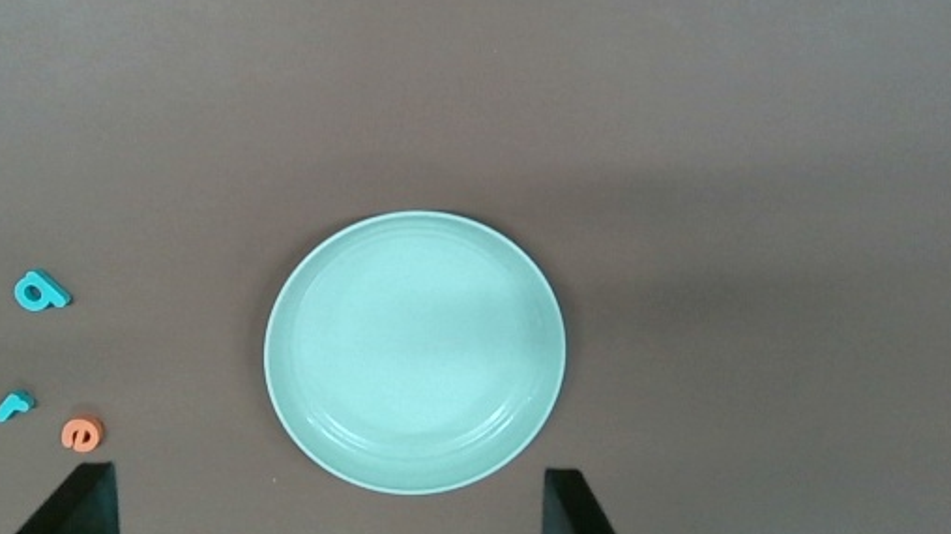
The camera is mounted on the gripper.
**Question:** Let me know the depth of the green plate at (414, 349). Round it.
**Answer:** About 0.50 meters.

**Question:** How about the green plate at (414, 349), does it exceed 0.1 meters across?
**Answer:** Yes.

